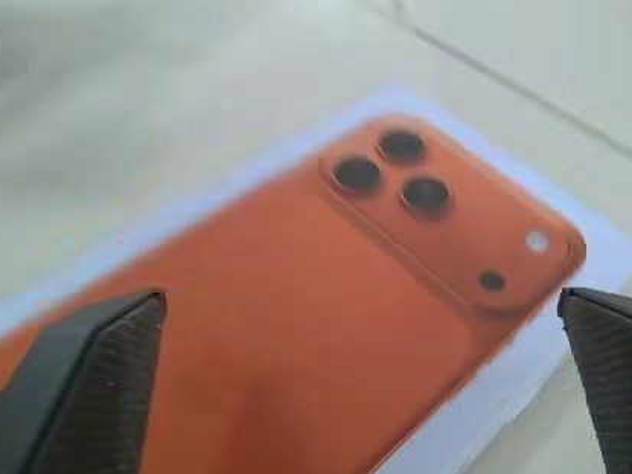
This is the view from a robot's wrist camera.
The spot at column 34, row 416 or the spot at column 486, row 176, which one's closer?
the spot at column 34, row 416
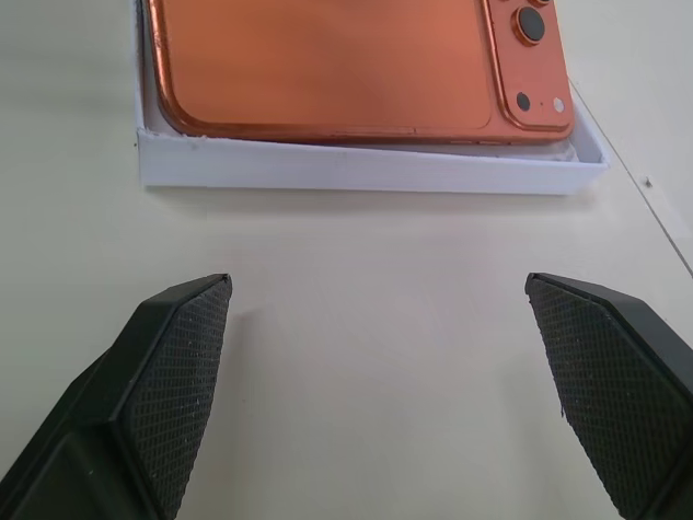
The spot at column 662, row 244 or the spot at column 262, row 427, which one's closer?
the spot at column 262, row 427
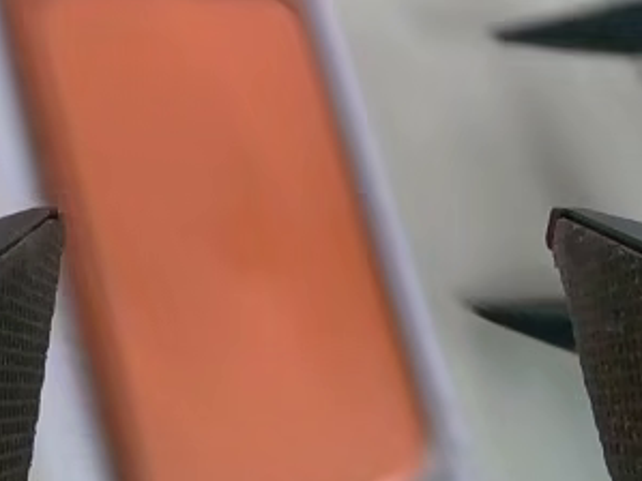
The spot at column 67, row 78 or the spot at column 396, row 456, which one's closer?
the spot at column 67, row 78
